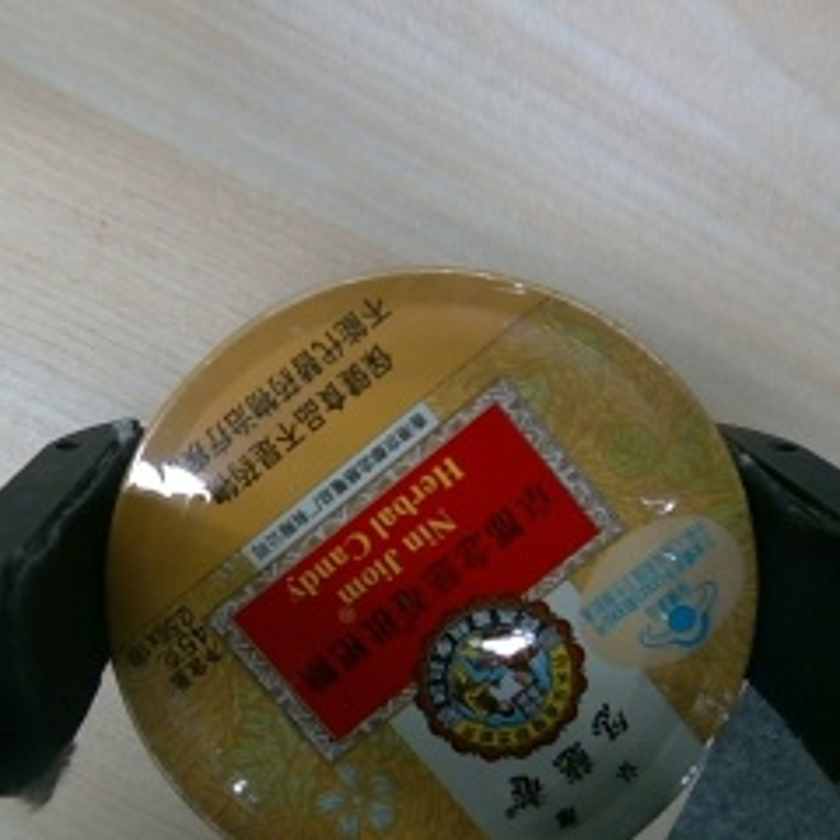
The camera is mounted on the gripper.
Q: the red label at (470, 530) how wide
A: Roughly 12 mm
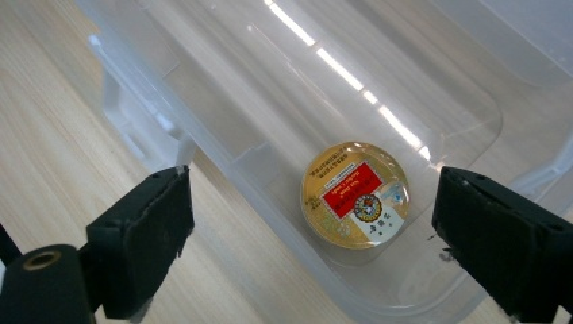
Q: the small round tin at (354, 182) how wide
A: Roughly 68 mm
